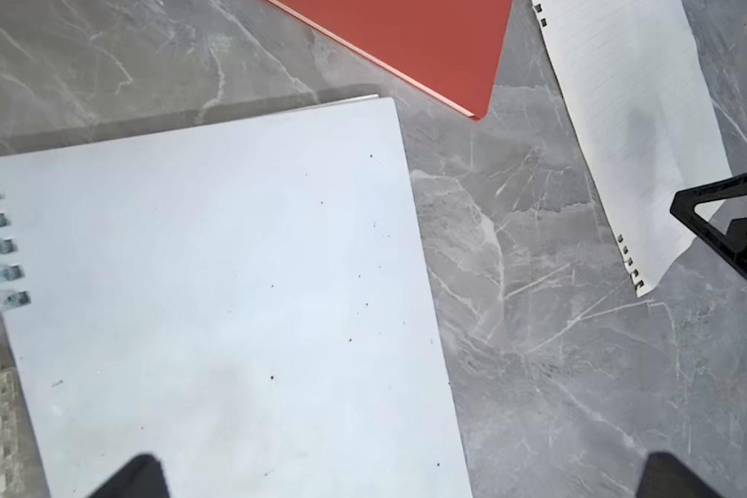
<question>Which side of the frame should the arm head for if it wants to avoid the loose lined page: right or left?</question>
<answer>left</answer>
<question>Scanning sideways across the image, starting from which edge, left or right, would the loose lined page turn up later?</question>
<answer>left</answer>
